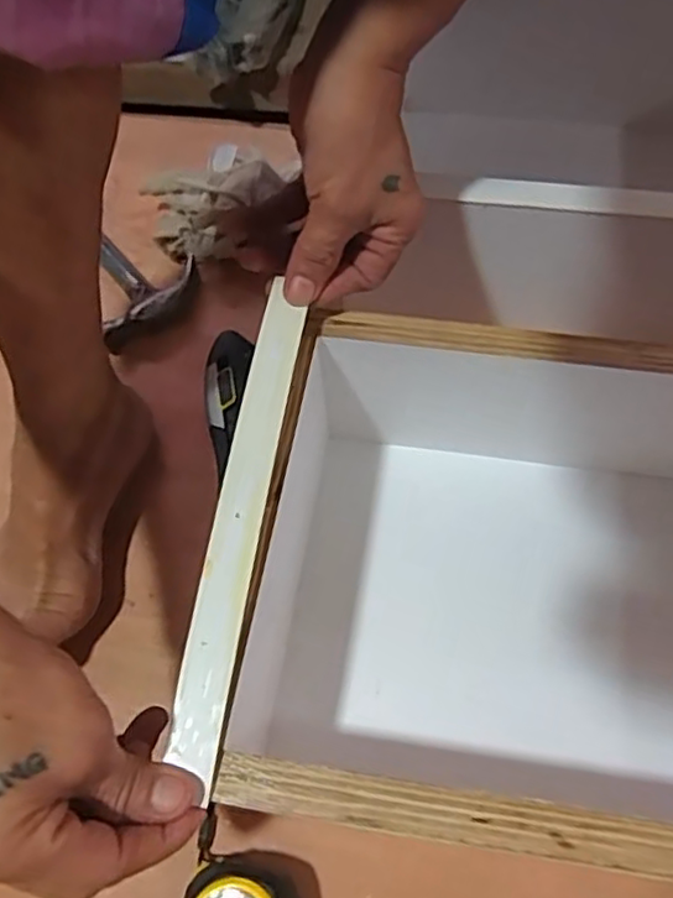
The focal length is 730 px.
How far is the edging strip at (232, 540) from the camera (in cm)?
35.0
